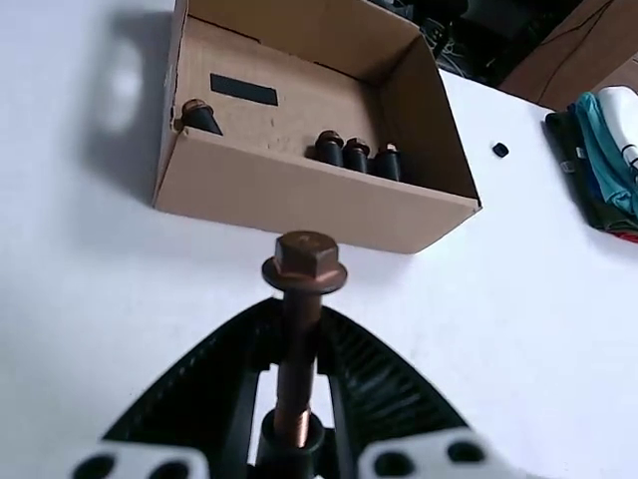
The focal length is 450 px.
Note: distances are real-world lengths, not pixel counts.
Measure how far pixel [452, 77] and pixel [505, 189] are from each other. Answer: Approx. 151 mm
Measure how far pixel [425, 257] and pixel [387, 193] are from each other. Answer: Approx. 96 mm
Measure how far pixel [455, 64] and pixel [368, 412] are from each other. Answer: Approx. 2360 mm
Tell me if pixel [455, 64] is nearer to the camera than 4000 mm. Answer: Yes
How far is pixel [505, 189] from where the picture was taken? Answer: Approx. 430 mm
